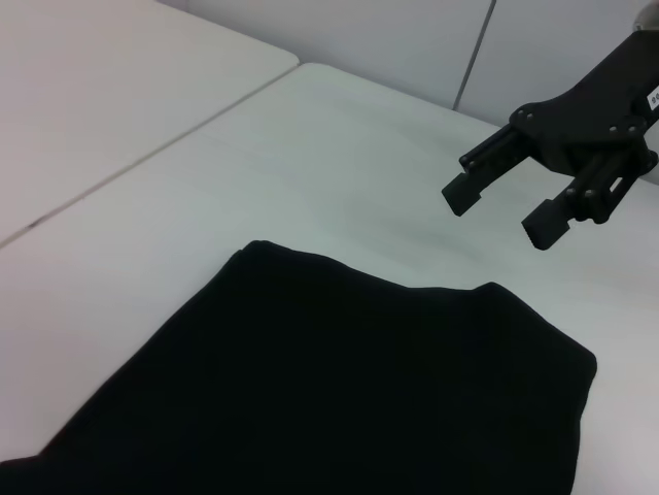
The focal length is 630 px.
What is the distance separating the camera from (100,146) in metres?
0.53

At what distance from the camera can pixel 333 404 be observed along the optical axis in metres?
0.35

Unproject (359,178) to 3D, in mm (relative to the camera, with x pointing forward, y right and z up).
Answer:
(593, 35, 69)

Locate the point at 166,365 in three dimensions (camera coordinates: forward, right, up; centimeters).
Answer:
(35.4, -8.8, -6.4)

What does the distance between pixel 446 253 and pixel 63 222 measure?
0.30 metres

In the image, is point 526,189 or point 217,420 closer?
point 217,420

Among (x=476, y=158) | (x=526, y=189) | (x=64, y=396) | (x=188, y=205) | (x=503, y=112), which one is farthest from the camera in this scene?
(x=503, y=112)

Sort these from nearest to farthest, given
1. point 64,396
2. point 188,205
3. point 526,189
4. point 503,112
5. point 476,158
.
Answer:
point 64,396
point 476,158
point 188,205
point 526,189
point 503,112

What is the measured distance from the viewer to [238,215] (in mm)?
498

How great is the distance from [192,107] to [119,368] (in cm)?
34.8

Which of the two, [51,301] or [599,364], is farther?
[599,364]

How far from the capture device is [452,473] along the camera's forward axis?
0.34 meters

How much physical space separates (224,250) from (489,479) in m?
0.23

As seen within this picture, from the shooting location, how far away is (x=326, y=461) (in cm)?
32.5

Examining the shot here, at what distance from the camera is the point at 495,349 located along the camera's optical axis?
0.42 meters

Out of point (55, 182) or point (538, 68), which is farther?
point (538, 68)

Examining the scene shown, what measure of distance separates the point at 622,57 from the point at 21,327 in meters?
0.39

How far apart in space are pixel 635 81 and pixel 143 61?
1.669 ft

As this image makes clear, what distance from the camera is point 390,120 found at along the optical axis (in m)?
0.72

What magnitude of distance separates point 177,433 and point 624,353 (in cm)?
33.0

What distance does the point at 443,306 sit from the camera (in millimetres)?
439

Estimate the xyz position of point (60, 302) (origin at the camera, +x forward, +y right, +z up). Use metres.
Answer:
(0.381, -0.158, -0.031)

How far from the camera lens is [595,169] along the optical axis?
0.36m
